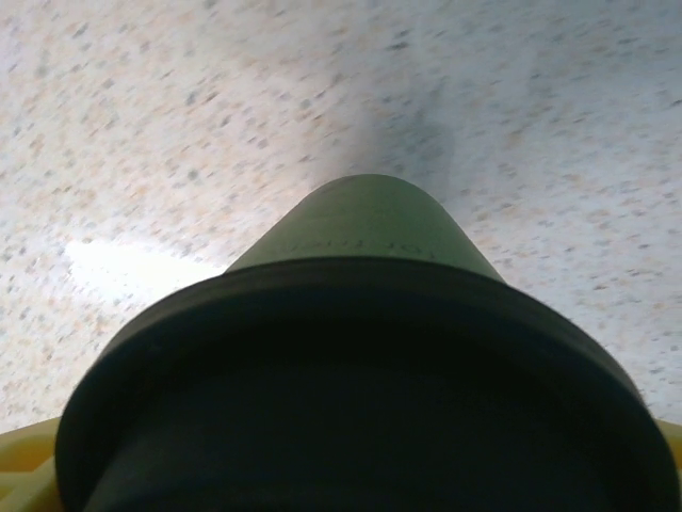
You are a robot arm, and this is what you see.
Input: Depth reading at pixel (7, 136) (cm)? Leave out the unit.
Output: 18.2
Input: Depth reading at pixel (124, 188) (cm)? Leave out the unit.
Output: 18.9
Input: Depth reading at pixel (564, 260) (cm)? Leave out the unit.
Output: 19.3
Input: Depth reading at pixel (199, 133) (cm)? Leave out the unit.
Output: 17.8
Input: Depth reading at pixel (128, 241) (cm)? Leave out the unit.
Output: 20.0
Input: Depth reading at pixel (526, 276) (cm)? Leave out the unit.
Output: 19.7
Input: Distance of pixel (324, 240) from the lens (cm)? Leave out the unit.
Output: 6.5
